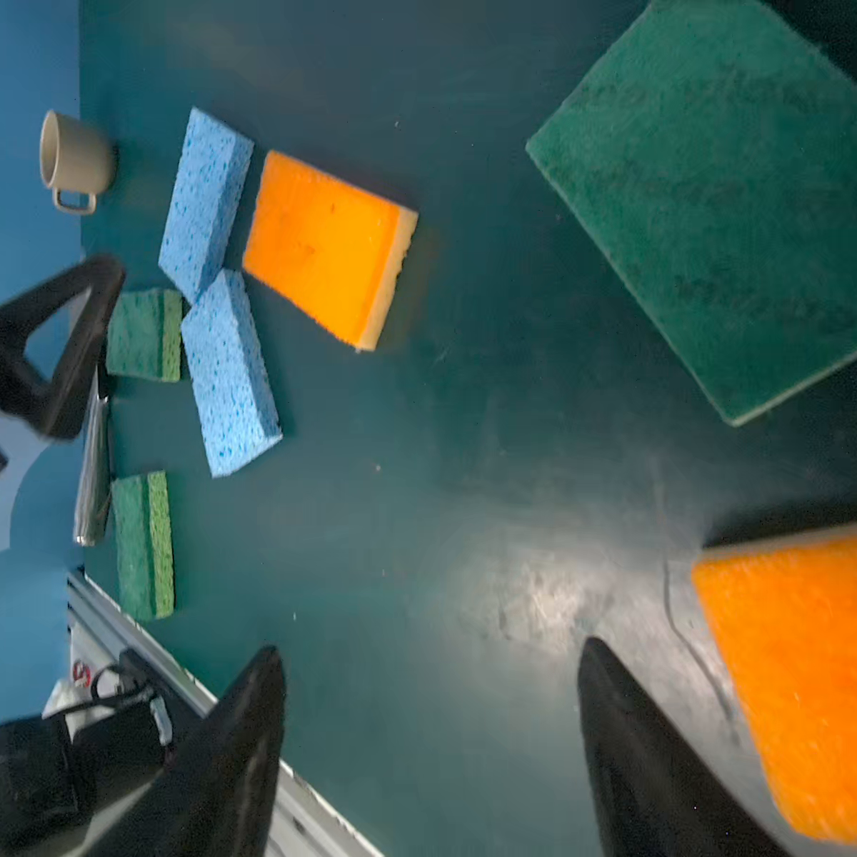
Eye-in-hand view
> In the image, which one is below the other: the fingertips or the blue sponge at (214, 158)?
The fingertips appear below the blue sponge at (214, 158) in the image.
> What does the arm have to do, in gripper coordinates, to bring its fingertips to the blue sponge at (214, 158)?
It's 14.9 cm left, 8.0 cm up and 31.6 cm forward in the gripper's frame.
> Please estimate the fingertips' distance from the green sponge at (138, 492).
That's about 41.7 cm.
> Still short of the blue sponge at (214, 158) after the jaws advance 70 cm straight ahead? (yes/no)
no
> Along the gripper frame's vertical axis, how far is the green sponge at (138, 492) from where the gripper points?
You'd move 17.0 cm down.
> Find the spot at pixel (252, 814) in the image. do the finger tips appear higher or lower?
The finger tips are higher in the image.
